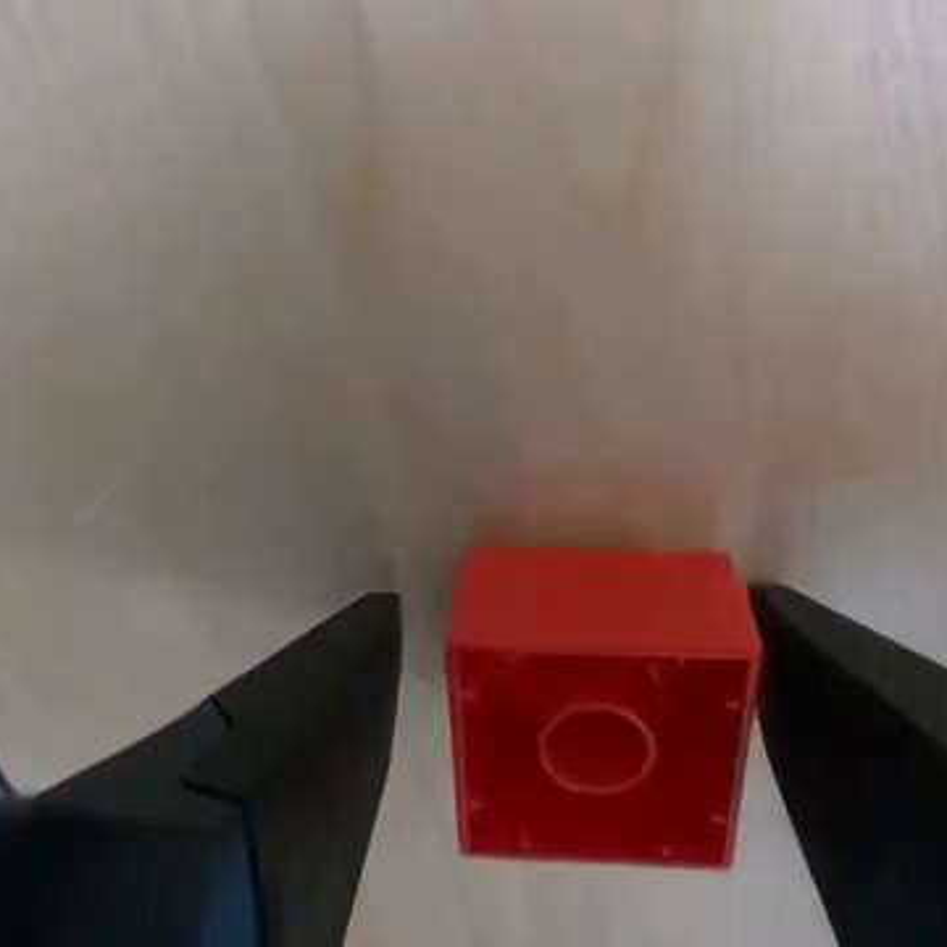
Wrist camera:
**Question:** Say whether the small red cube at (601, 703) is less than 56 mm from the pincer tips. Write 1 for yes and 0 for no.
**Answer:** 1

